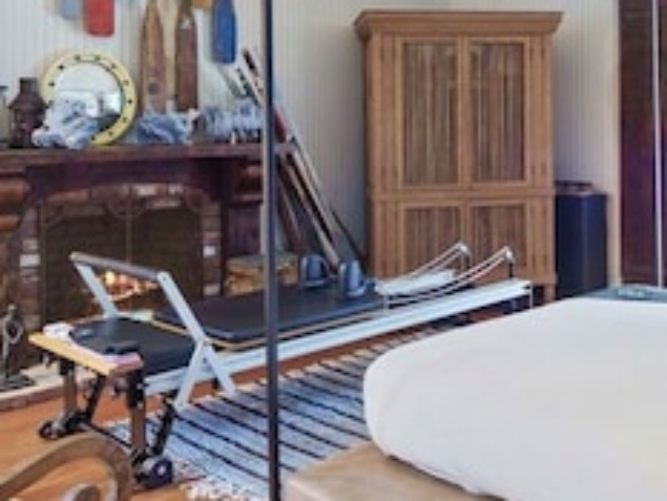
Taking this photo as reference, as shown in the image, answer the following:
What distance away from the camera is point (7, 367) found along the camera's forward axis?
3966 mm

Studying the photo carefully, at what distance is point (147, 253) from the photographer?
4690 mm

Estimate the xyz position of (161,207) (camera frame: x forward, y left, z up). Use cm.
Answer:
(464, 88, 25)

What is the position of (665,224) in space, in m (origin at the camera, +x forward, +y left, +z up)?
(5.34, -2.16, 0.17)

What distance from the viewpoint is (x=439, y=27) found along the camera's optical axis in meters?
5.09

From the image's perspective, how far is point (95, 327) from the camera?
346cm

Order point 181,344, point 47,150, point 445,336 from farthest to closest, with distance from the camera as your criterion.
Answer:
1. point 47,150
2. point 181,344
3. point 445,336

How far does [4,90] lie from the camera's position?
418 cm

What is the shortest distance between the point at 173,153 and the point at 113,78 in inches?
21.2

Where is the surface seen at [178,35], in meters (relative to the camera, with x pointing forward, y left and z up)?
(4.72, 0.83, 1.19)

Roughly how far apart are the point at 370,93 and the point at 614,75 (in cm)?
166

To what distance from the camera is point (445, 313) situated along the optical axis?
3.97 m

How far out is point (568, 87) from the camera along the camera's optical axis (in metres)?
5.69

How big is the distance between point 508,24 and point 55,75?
2.61 meters

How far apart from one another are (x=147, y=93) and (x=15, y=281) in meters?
1.18

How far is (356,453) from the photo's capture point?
8.25ft

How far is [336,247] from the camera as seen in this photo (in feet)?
17.5

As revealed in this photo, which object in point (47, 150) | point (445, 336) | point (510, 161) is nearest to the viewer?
point (445, 336)

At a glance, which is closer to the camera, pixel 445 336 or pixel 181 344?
pixel 445 336

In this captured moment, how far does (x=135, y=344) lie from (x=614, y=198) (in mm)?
3550

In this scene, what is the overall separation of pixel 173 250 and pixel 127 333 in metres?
1.43
